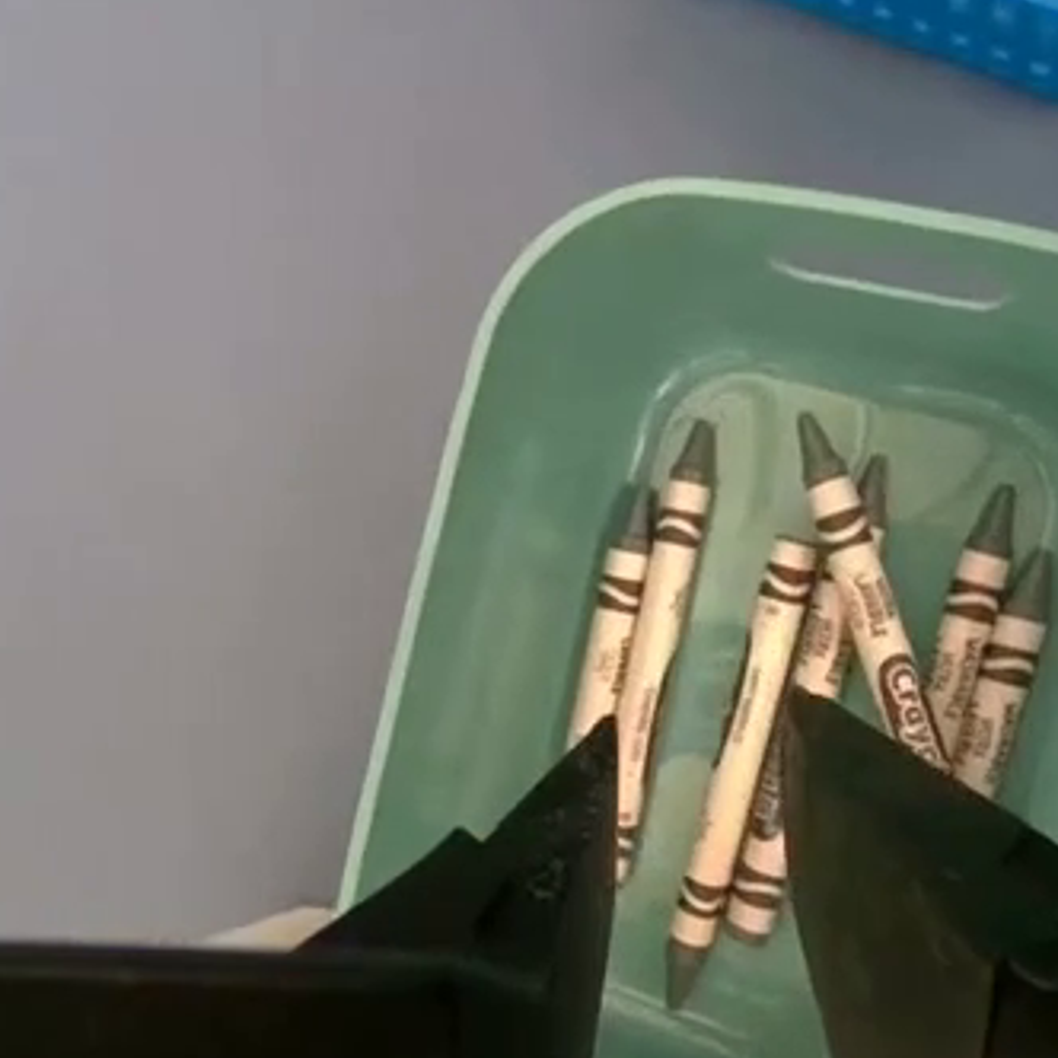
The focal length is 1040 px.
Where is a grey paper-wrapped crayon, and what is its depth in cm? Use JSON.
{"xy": [791, 568], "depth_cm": 18.3}
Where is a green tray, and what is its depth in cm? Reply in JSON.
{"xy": [995, 352], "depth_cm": 15.9}
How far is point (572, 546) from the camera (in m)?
0.190
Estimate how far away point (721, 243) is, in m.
0.150
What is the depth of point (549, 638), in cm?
19.3
